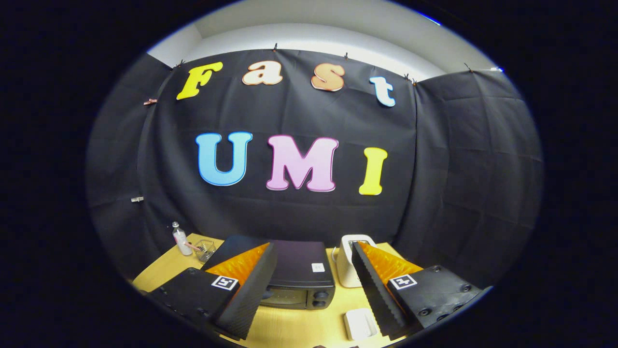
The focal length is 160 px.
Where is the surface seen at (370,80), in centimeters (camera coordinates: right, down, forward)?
(38.2, -76.9, 81.4)

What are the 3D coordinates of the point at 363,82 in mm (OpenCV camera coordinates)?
(328, -739, 813)

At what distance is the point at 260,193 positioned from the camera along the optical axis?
79.9 centimetres

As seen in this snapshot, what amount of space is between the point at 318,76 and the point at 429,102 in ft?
2.765

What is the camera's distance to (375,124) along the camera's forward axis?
33.54 inches

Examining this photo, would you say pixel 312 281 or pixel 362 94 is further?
pixel 362 94

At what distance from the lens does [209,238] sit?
77.4 centimetres

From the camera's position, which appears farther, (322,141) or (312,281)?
(322,141)

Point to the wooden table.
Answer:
[294, 326]

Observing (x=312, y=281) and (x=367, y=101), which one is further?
(x=367, y=101)

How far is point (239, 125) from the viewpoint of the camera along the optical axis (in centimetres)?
74.3

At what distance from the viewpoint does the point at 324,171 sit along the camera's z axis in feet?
2.703

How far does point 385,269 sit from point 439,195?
1.027m

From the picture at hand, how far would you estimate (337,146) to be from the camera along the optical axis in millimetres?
824

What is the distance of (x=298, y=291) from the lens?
0.264 metres

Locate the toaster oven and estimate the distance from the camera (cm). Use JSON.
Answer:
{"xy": [297, 278], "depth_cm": 29.8}

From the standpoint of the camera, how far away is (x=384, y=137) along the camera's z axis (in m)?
0.865

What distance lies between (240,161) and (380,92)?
3.349ft

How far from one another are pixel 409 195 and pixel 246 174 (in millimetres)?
1035
